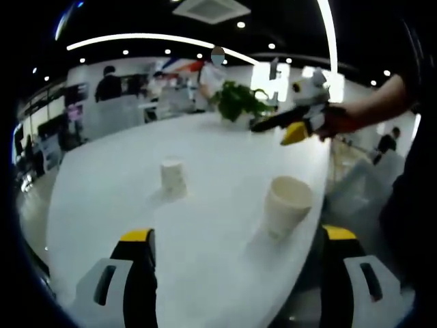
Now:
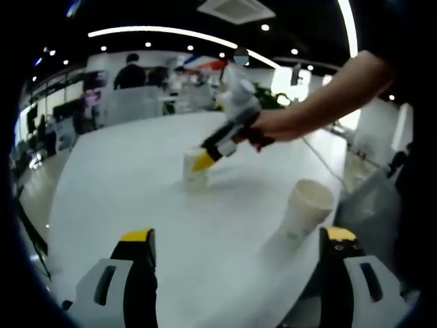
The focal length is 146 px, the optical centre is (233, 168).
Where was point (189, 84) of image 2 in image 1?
[169, 88]
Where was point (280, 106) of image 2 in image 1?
[258, 102]
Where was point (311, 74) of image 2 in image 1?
[290, 66]
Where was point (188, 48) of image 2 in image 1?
[166, 52]
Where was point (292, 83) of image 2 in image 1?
[271, 77]
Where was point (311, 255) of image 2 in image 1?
[299, 252]
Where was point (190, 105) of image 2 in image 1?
[171, 110]
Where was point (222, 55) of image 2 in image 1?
[200, 55]
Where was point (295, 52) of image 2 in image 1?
[273, 46]
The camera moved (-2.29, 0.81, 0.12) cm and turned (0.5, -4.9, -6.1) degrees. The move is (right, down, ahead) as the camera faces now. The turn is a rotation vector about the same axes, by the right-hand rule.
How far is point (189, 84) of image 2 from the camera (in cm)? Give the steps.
In image 1: (169, 88)
Lens distortion: too large to triangulate
Depth ≈ 419.7 cm
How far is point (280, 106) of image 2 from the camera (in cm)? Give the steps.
In image 1: (258, 102)
Lens distortion: too large to triangulate
Depth ≈ 77.3 cm
